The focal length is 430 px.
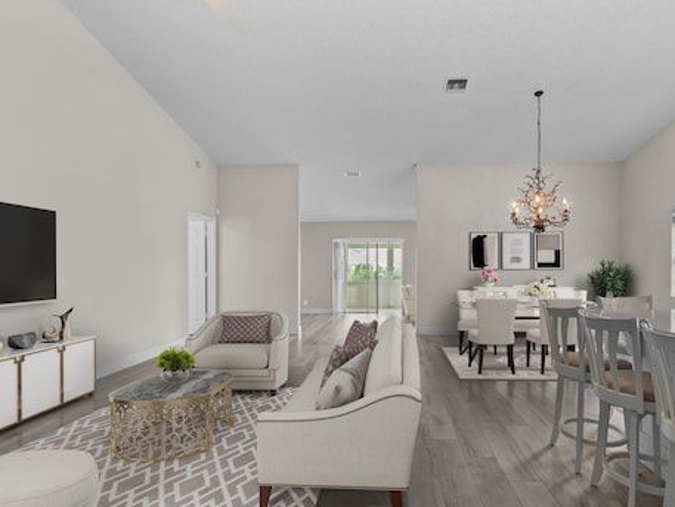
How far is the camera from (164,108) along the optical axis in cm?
616

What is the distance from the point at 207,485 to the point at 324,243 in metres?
9.81

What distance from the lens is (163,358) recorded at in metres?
3.11

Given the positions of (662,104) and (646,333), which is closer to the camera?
(646,333)

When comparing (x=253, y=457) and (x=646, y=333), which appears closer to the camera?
(x=646, y=333)

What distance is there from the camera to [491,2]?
3949 millimetres

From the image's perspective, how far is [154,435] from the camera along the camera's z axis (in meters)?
2.92

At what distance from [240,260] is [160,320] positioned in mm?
2025

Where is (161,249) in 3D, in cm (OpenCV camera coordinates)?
(-234, -5, 605)

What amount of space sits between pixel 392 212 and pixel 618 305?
761 centimetres

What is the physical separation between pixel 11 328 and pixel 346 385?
325 cm

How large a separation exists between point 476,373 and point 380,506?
2915 millimetres

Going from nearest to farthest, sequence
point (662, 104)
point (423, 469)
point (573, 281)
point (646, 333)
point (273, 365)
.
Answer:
1. point (646, 333)
2. point (423, 469)
3. point (273, 365)
4. point (662, 104)
5. point (573, 281)

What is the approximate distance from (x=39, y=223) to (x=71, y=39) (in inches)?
75.2

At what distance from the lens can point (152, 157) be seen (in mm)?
5874

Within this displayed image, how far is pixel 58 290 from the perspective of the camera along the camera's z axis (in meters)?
4.31

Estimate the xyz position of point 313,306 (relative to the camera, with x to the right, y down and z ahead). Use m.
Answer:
(-0.62, 1.49, 12.04)

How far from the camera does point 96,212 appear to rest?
4.86m

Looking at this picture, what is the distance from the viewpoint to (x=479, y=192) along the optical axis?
7.41 meters

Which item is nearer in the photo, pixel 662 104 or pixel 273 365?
pixel 273 365

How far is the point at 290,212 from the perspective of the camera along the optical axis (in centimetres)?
764

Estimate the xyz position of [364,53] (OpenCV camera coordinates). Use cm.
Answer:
(31, -217, 475)

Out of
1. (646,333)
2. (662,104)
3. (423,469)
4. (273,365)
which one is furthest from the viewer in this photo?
(662,104)
